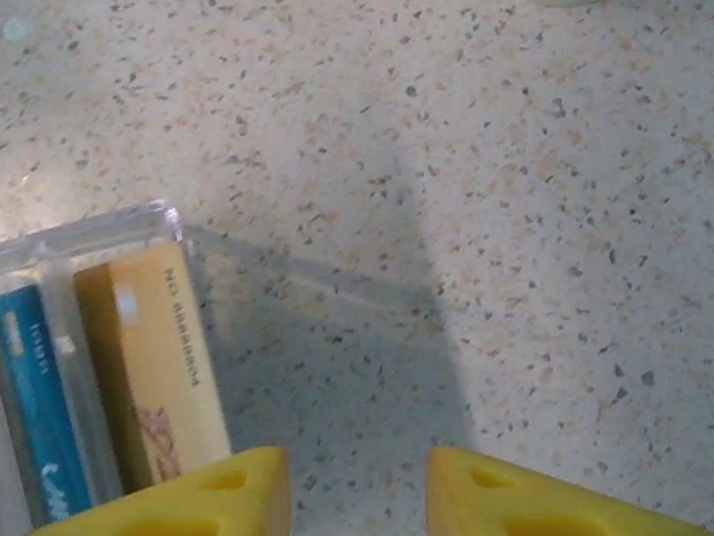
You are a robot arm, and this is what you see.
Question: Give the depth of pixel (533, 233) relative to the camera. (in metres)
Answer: 0.189 metres

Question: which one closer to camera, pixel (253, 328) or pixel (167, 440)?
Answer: pixel (167, 440)

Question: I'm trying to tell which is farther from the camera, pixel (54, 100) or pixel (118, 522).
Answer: pixel (54, 100)

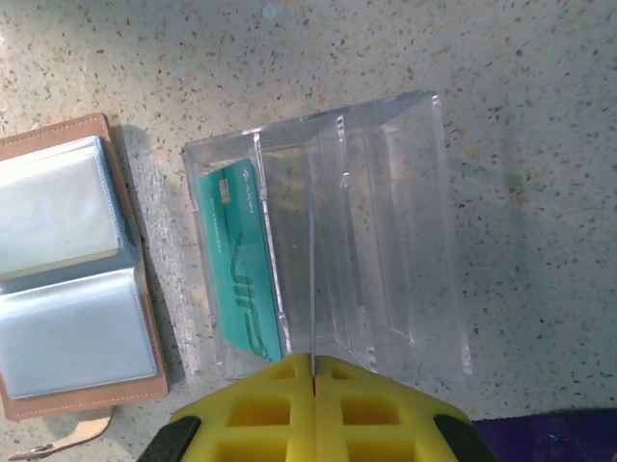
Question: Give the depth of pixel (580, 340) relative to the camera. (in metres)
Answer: 0.187 metres

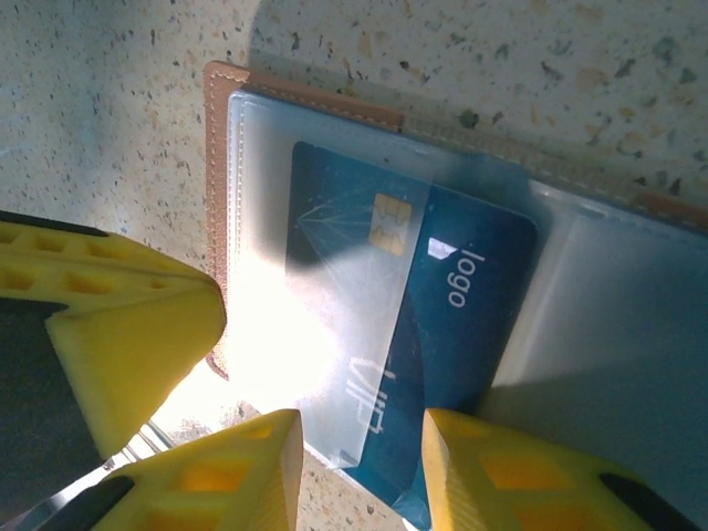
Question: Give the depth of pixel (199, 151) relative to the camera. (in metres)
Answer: 0.133 metres

